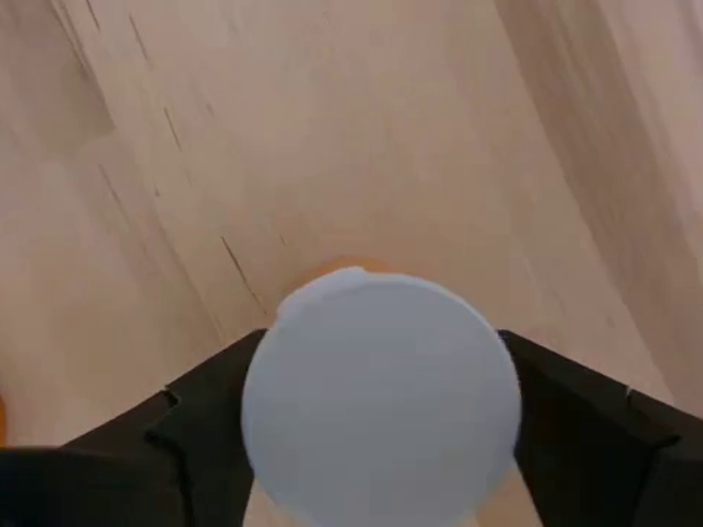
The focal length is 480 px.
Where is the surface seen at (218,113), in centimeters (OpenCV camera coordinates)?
(-3.7, -4.2, 13.3)

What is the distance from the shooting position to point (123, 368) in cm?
13.8

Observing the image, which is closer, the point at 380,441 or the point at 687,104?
the point at 380,441

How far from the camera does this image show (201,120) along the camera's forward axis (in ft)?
0.434

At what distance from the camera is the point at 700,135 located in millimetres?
142

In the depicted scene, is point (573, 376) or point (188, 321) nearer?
point (573, 376)

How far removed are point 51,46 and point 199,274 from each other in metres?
0.075

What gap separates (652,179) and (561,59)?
0.147 feet

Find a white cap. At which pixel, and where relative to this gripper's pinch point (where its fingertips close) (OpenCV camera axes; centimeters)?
(381, 395), offset (-0.4, 0.1, -3.7)

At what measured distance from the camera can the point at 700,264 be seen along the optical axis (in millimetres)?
146

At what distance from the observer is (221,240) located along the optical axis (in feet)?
0.446

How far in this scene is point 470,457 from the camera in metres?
0.074

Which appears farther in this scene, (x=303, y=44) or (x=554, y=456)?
(x=303, y=44)

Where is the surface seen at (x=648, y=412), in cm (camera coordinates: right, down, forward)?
(4.2, 2.1, 6.8)

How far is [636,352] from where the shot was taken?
0.147 m

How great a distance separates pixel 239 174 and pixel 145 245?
0.034 meters

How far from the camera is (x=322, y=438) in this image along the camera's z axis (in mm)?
73
